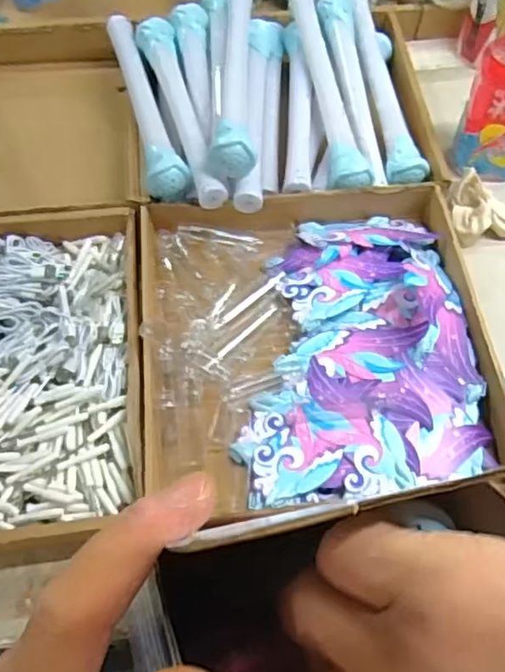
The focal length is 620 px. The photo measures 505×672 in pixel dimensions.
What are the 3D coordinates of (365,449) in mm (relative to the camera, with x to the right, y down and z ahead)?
(113, 113, 612)

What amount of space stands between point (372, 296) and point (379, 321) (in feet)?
0.109

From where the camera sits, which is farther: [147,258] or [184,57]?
[184,57]

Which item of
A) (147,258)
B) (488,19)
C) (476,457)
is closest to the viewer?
(476,457)

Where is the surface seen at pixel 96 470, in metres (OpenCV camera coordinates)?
(-0.153, 0.133, 0.615)

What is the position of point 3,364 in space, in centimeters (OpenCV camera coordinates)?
(-25.6, 3.0, 64.8)

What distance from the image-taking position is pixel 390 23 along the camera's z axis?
3.026 feet

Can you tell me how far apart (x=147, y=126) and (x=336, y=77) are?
25.8 centimetres

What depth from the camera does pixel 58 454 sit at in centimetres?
61.8

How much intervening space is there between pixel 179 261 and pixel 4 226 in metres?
0.204

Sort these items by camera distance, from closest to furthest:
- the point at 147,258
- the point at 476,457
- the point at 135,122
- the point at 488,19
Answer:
1. the point at 476,457
2. the point at 147,258
3. the point at 135,122
4. the point at 488,19

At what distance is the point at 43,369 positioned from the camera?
2.171 feet

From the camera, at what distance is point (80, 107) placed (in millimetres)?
895

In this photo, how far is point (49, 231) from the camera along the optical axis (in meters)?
0.750

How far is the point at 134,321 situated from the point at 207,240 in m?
0.147

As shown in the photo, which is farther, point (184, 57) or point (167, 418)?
point (184, 57)

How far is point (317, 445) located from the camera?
2.052 feet

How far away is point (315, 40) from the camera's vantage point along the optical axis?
843 mm

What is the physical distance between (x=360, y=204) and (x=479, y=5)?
0.369 meters

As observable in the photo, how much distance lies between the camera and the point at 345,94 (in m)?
0.821

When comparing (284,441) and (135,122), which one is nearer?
(284,441)

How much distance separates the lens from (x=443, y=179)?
2.507 ft

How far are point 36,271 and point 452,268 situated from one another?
46.5cm
